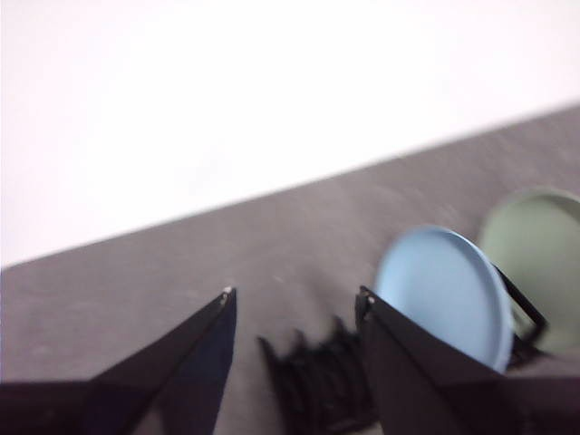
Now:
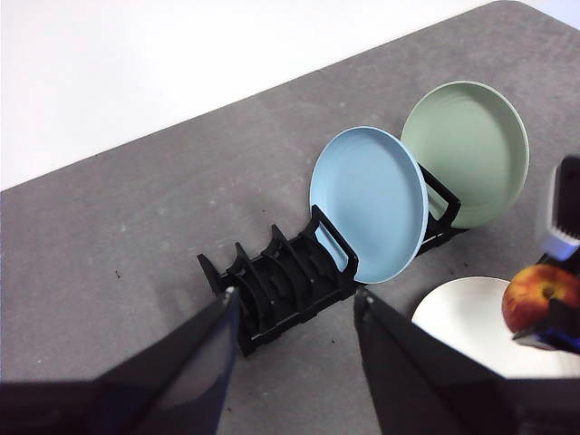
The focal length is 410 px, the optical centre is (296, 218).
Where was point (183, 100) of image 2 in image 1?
[264, 175]
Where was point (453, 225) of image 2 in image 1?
[540, 347]
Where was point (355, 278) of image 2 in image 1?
hidden
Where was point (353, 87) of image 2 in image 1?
[433, 177]
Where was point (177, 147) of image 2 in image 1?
[251, 219]
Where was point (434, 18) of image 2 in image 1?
[523, 114]
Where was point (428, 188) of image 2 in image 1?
[511, 301]
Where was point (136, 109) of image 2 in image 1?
[220, 180]
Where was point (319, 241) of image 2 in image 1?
hidden
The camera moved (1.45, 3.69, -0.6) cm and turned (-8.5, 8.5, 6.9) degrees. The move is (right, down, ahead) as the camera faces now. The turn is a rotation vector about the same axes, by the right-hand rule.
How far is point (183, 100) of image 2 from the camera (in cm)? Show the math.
Same point in image 1: (264, 175)
Lens distortion: small
With the camera's turn undone = (264, 175) rotated by (8.5, -8.5, -6.9) degrees = (191, 118)
Shift in y = 118 - 100 = 18 px
Pixels from centre = 118 - 218 = -100 px
Depth = (focal length × move down - pixels from centre × move ahead) / shift = (410 × 3.69 - (-100) × (-0.6)) / 18 = (1512.9 - 60) / 18 = 1452.9 / 18 = 80.7 cm
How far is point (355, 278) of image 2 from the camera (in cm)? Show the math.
Same point in image 1: hidden, so can't triangulate
Depth by eye ≈ 54.9 cm
